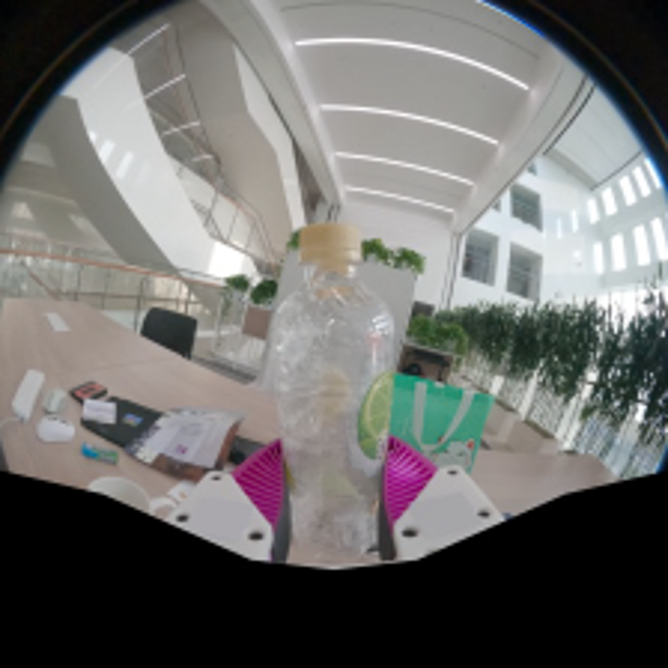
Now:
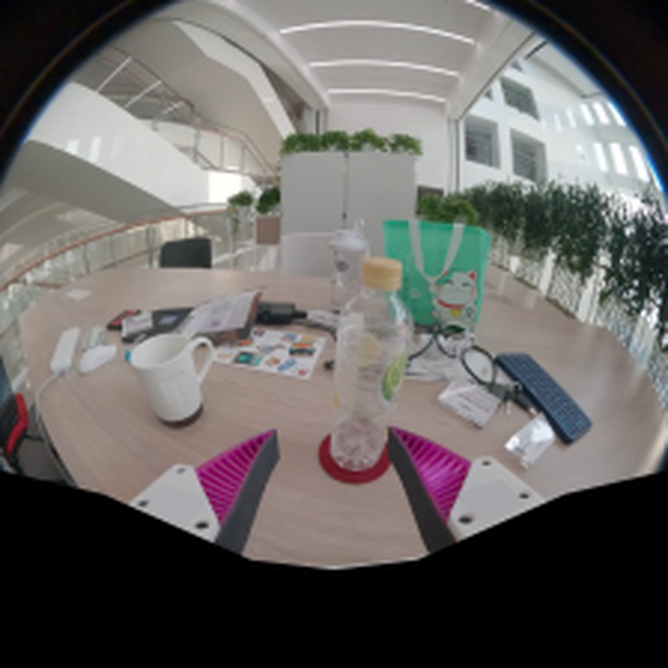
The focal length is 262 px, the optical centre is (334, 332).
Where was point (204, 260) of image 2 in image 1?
[185, 346]
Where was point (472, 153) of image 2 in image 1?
[469, 269]
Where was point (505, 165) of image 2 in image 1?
[499, 282]
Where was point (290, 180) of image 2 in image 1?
[290, 277]
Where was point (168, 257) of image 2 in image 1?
[151, 326]
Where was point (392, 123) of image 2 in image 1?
[398, 232]
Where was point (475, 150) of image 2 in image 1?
[472, 266]
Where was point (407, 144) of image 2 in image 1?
[410, 260]
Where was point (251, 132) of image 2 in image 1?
[265, 213]
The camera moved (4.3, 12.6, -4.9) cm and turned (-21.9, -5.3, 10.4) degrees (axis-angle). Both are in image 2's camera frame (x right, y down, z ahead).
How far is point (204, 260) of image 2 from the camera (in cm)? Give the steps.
Same point in image 1: (185, 346)
Lens distortion: too large to triangulate
Depth ~ 151.8 cm
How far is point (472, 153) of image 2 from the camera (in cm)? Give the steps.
Same point in image 1: (469, 269)
Lens distortion: too large to triangulate
Depth ~ 460.4 cm
